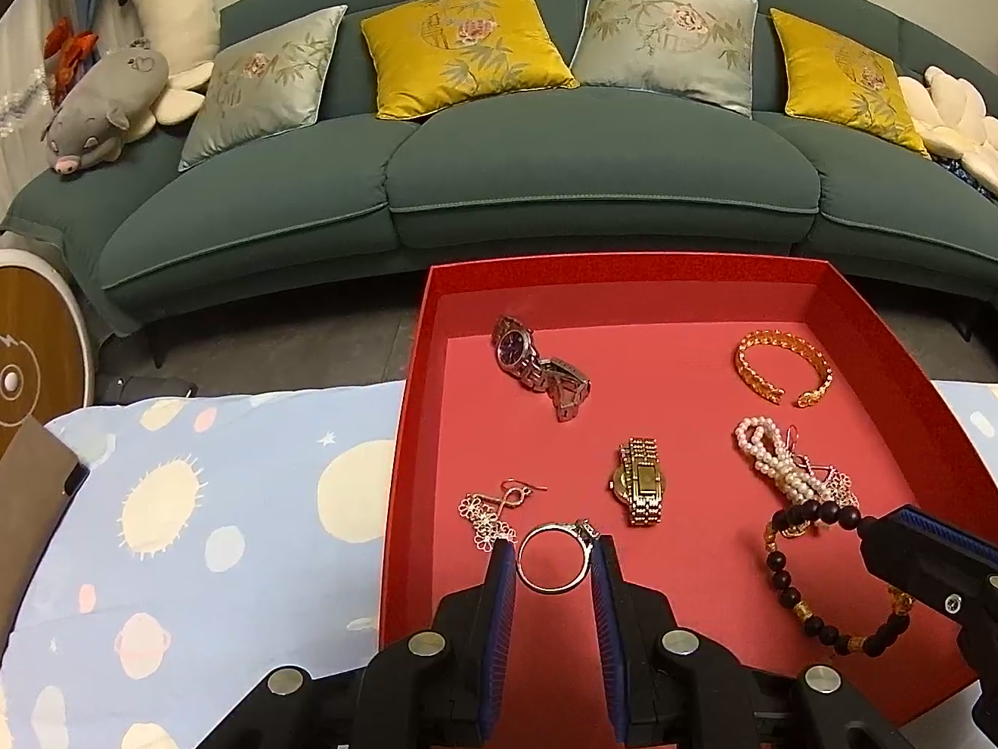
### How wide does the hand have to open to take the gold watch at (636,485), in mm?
~22 millimetres.

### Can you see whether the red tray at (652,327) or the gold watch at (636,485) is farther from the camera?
The red tray.

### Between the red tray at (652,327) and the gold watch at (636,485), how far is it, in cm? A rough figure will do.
~12 centimetres.

